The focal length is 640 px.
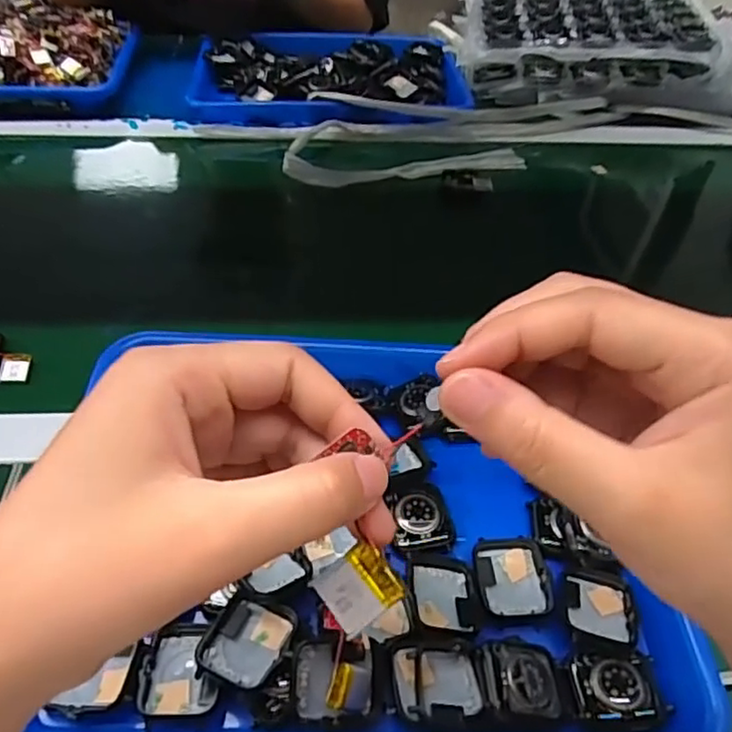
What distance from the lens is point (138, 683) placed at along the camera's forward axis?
11.21 inches

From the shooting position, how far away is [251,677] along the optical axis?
0.283 m

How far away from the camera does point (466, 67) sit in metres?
0.794

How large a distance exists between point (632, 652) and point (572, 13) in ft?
2.537

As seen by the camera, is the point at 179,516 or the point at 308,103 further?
the point at 308,103

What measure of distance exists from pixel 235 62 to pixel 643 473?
810 millimetres

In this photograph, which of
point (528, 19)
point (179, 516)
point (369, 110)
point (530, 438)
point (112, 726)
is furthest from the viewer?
point (528, 19)

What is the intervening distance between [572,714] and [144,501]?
0.245m

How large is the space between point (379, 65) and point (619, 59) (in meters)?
0.279

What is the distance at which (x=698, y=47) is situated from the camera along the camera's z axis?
73.1 cm

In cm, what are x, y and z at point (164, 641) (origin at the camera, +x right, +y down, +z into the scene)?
(-9.5, 13.0, 30.3)

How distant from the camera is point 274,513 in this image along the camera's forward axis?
148 millimetres

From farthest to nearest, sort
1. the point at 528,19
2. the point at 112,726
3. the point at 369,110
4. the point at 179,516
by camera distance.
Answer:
the point at 528,19 → the point at 369,110 → the point at 112,726 → the point at 179,516

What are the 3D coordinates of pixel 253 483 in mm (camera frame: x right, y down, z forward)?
(-26, 27, 148)

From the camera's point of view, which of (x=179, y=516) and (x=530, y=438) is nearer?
(x=179, y=516)

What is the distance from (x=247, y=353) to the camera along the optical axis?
0.577 feet

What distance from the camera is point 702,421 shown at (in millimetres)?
163

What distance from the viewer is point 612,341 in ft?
0.541

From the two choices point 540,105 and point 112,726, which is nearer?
point 112,726

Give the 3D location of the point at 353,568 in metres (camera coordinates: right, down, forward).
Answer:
(-0.004, 0.056, 0.178)

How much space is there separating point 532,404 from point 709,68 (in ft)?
2.482

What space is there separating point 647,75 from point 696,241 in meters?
1.023

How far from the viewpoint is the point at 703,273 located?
163.5 centimetres
